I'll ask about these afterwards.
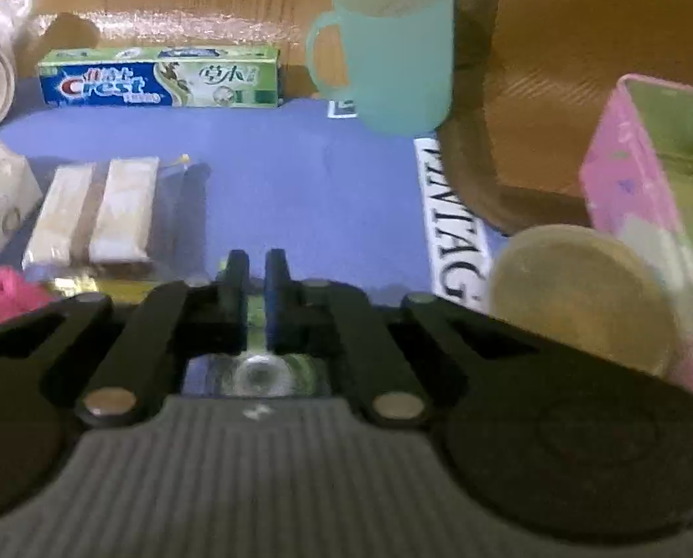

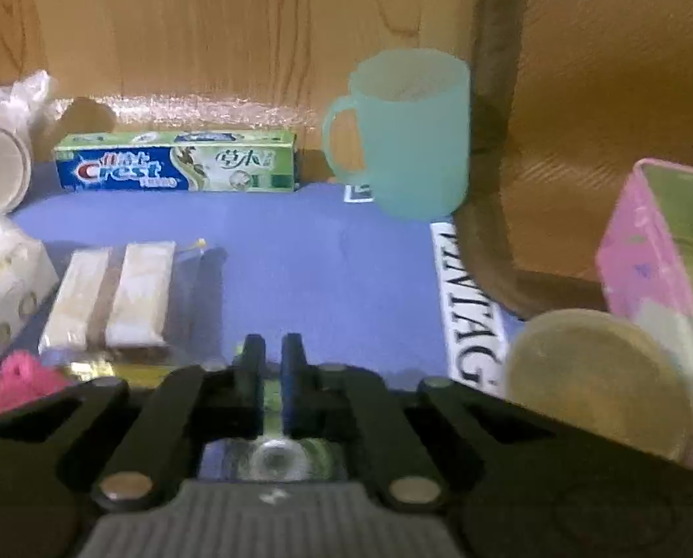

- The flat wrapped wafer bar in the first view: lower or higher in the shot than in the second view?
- Higher.
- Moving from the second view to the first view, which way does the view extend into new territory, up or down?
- Down.
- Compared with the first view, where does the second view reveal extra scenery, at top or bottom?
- Top.
